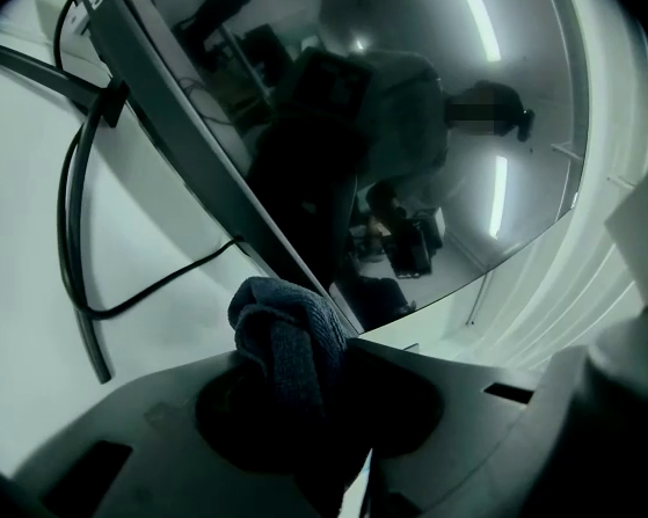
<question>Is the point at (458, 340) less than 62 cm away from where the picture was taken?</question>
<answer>No</answer>
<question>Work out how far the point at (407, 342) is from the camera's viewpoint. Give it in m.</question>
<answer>About 1.270 m</answer>
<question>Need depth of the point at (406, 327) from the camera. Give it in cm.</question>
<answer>About 108.9 cm</answer>
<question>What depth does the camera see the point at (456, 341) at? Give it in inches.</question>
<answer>About 55.9 in</answer>
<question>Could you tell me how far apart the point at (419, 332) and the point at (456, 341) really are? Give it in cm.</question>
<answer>About 66.1 cm</answer>
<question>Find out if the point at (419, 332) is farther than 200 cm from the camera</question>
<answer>No</answer>
